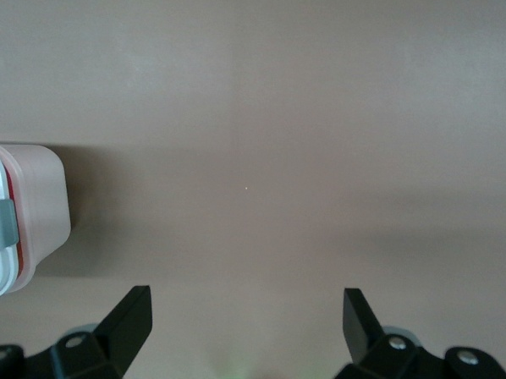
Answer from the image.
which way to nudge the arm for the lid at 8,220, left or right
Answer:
left
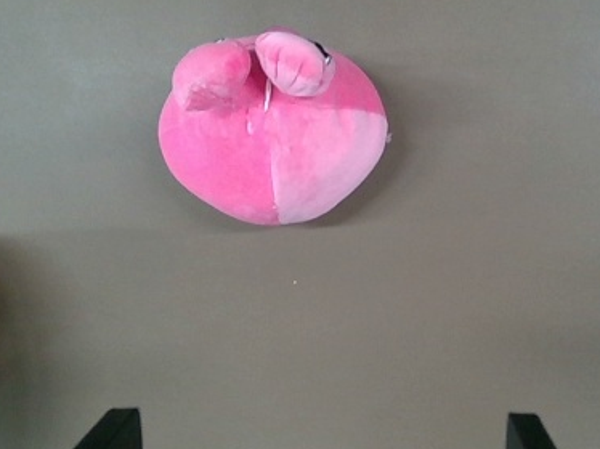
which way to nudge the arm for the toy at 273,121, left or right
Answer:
left
